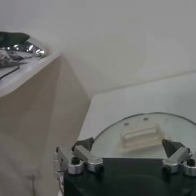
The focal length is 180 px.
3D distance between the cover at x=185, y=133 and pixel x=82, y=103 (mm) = 470
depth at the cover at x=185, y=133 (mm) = 380
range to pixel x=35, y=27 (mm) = 652
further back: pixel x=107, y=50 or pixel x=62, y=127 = pixel x=62, y=127
